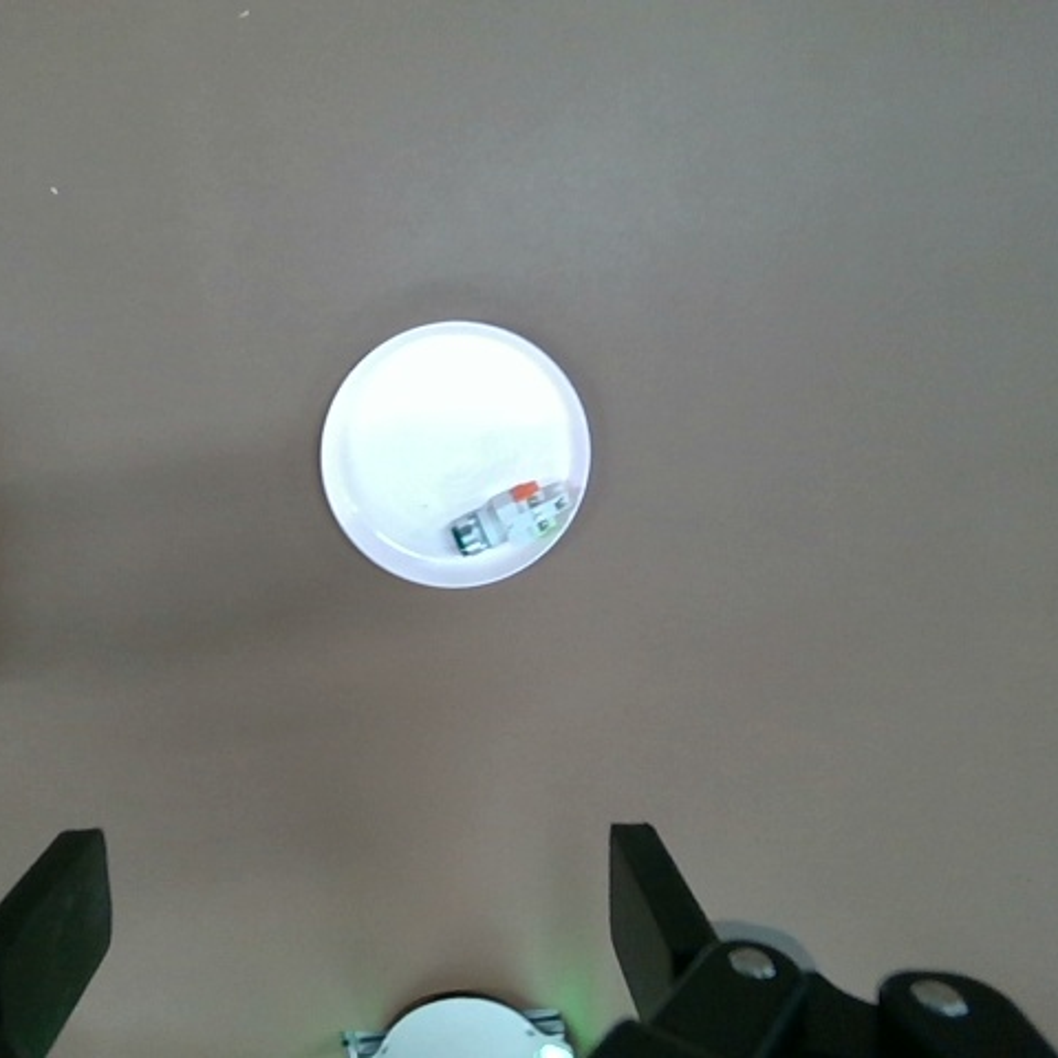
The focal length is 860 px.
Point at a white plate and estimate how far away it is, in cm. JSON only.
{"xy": [457, 413], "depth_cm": 59.5}
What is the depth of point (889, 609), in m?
0.63
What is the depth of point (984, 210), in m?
0.56
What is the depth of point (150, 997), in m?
0.72
